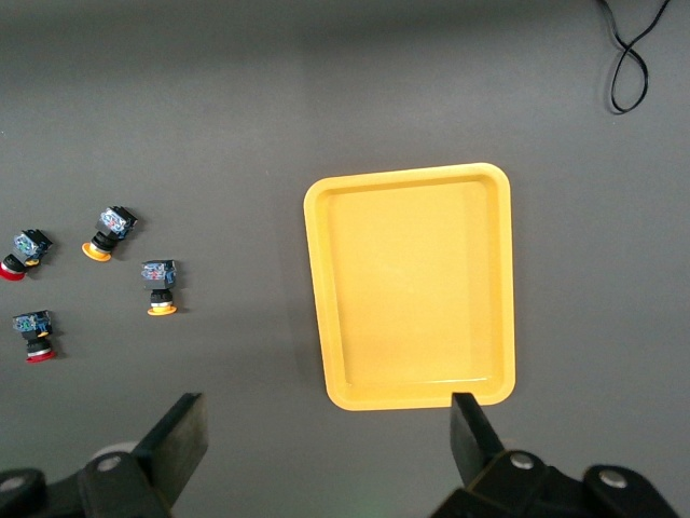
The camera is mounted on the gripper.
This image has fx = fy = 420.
### In the real world, how wide is the yellow tray (millimeters)? Leave out the unit.
264

### What is the depth value of the yellow tray (millimeters)? Leave out the unit.
587

### For the log: distance between the yellow tray near x=415, y=285 and the yellow buttons near x=107, y=232 (millimeters)? Leave out the unit.
447

